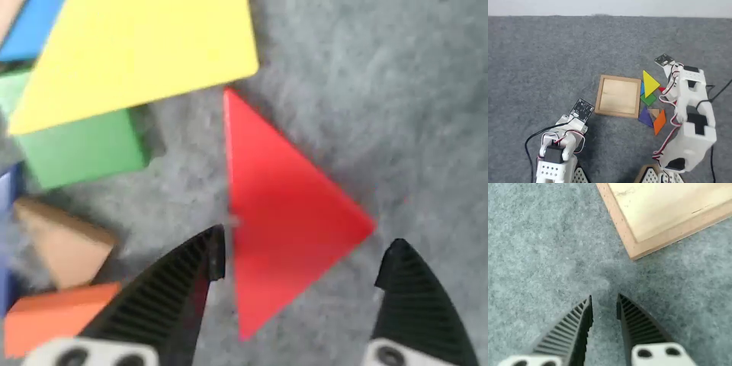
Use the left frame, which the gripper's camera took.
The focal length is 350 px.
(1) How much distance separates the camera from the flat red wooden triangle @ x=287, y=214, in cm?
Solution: Around 11.7 cm.
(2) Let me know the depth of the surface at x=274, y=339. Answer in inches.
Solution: Around 5.9 in.
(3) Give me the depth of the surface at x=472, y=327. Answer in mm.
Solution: Around 145 mm.
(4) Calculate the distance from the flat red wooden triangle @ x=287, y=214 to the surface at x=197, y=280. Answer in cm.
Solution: Around 3.7 cm.
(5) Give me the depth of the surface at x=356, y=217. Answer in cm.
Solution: Around 11.7 cm.
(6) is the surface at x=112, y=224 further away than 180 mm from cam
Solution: Nope.
